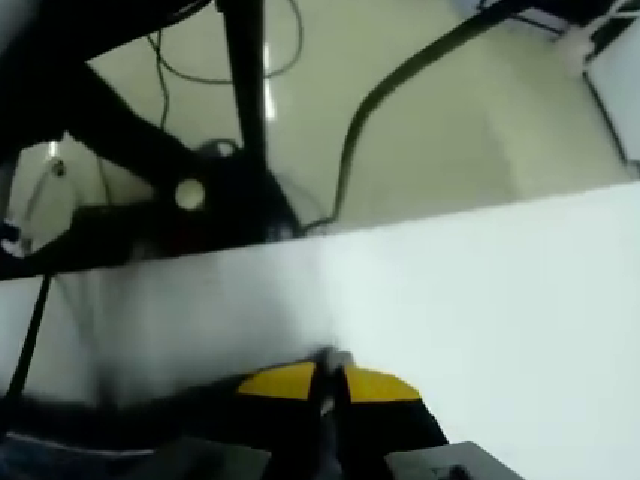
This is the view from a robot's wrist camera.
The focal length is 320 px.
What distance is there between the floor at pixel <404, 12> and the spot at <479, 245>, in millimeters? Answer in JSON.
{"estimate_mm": 1602}
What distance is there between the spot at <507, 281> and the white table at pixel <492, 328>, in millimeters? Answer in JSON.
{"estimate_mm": 29}
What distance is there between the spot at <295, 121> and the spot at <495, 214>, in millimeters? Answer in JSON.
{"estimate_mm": 978}
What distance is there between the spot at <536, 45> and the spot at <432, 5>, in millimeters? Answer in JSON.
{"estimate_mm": 798}
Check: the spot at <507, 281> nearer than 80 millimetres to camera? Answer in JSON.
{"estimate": false}
